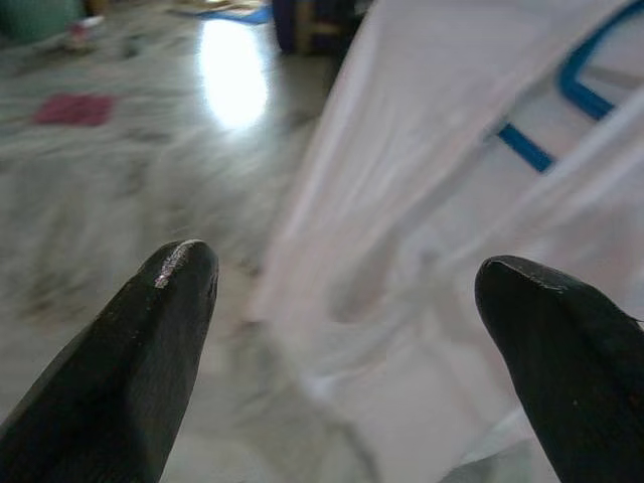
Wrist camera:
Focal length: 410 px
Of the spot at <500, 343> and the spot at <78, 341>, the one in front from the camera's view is the spot at <78, 341>.
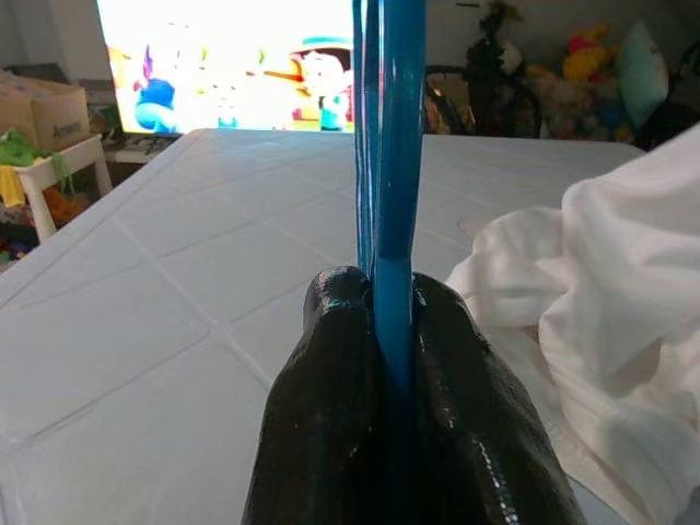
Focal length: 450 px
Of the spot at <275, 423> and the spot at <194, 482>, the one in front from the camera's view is the spot at <275, 423>.
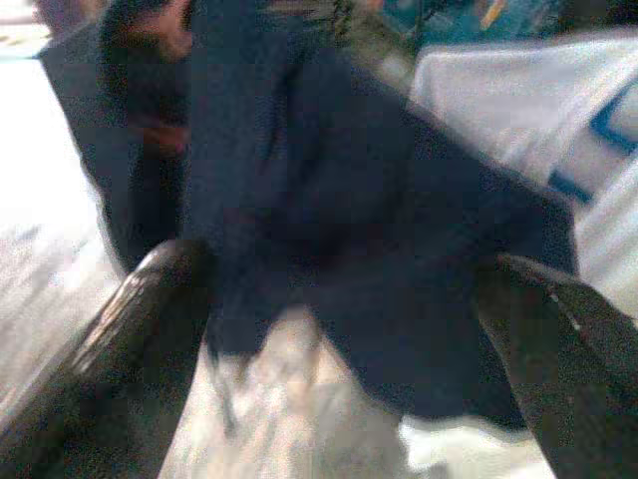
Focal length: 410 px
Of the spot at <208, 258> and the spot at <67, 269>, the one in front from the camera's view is the spot at <208, 258>.
